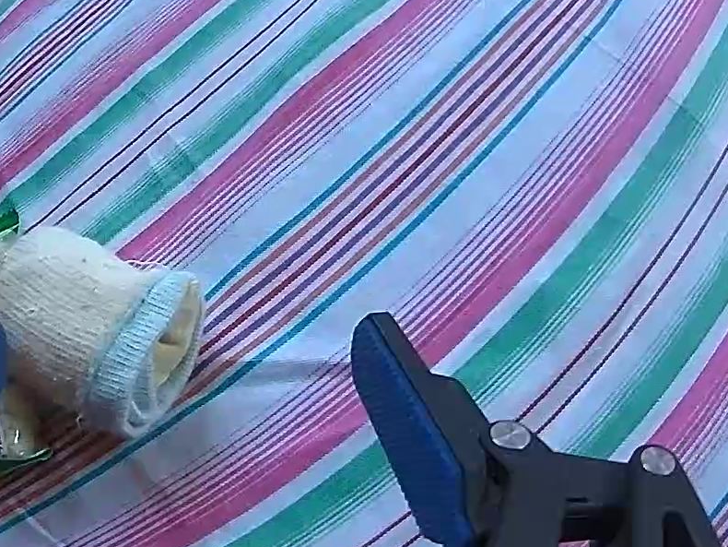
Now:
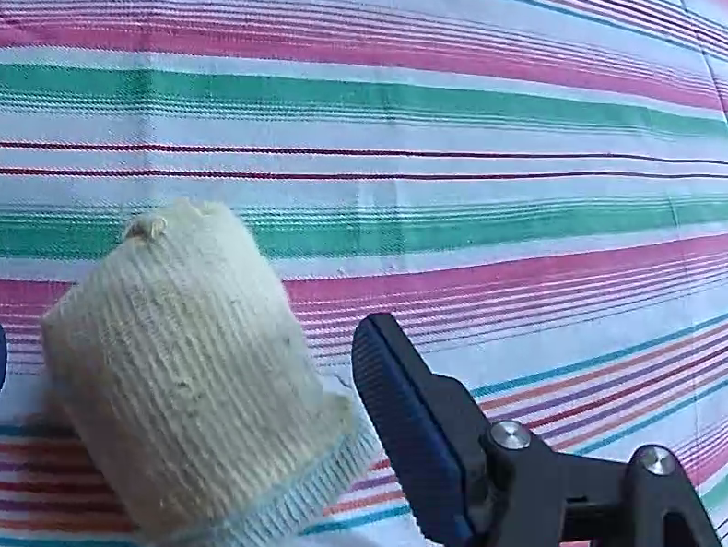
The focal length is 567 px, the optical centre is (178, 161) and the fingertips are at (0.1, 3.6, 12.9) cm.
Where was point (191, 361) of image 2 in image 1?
[30, 298]
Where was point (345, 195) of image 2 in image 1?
[141, 167]
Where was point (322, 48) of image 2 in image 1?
[89, 100]
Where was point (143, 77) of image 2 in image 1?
[9, 200]
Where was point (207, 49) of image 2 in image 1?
[32, 157]
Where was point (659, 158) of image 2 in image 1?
out of view
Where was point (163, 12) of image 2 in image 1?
[1, 158]
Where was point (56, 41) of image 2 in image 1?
out of view
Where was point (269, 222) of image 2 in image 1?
[104, 217]
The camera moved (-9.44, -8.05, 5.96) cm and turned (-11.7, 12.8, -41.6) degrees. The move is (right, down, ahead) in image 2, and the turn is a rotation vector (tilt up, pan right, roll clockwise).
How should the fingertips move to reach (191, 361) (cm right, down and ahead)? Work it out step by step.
Match in image 1: (30, 298)
Lens distortion: small
Corrected for the turn = (30, 298) rotated by (11.7, -12.8, 41.6) degrees = (-123, 6)
Parallax in y = 6 - 361 = -355 px
Pixels from centre = 6 - 161 = -155 px
Depth = (focal length * move down - pixels from centre * move ahead) / parallax = (567 * (-8.05) - (-155) * 5.96) / (-355) = (-4564.35 - (-923.8)) / (-355) = -3640.55 / (-355) = 10.3 cm
Right of the camera ~ 0.2 cm
Down from the camera ~ 3.8 cm
From the fingertips = (right, down, depth) - fingertips = (0.2, 3.8, 10.3) - (0.1, 3.6, 12.9) = (0.1, 0.2, -2.6) cm
If I closed now, would that point be between the fingertips? maybe
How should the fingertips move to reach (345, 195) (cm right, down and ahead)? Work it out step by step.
Match in image 1: (141, 167)
Lens distortion: small
Corrected for the turn = (141, 167) rotated by (11.7, -12.8, 41.6) degrees = (66, -17)
Parallax in x = 66 - 345 = -279 px
Pixels from centre = 66 - 178 = -112 px
Depth = (focal length * move right - pixels from centre * move ahead) / parallax = (567 * (-9.44) - (-112) * 5.96) / (-279) = (-5352.48 - (-667.52)) / (-279) = -4684.96 / (-279) = 16.8 cm
Right of the camera ~ 5.1 cm
Down from the camera ~ 1.0 cm
From the fingertips = (right, down, depth) - fingertips = (5.1, 1.0, 16.8) - (0.1, 3.6, 12.9) = (5.0, -2.6, 3.9) cm
If I closed now, would that point be between the fingertips? no
